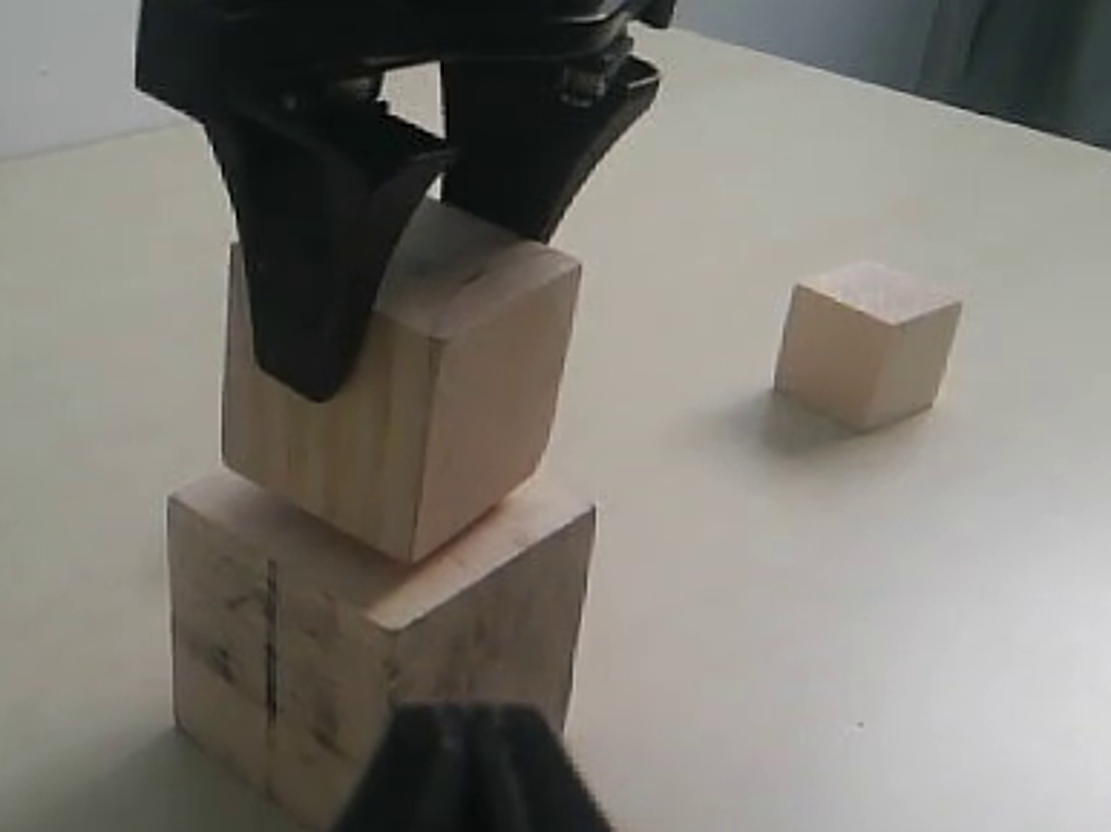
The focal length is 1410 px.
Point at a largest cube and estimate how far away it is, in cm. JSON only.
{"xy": [309, 631], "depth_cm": 34.3}
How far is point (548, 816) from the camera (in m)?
0.095
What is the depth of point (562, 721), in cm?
41.0
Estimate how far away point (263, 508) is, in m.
0.357
